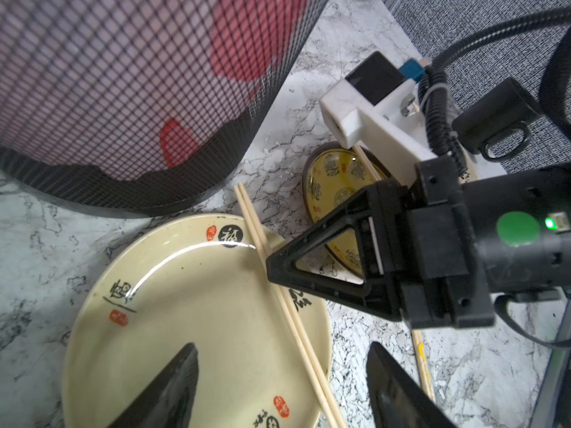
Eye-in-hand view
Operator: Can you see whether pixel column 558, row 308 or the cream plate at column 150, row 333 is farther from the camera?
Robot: pixel column 558, row 308
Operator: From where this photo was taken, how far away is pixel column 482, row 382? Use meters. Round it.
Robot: about 0.24m
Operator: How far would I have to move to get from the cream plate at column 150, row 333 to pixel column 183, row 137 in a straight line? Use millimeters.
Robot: about 105mm
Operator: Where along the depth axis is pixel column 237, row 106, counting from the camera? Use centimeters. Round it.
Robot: about 12cm
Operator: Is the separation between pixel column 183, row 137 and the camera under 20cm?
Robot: yes
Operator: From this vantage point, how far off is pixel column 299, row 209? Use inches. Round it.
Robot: about 9in
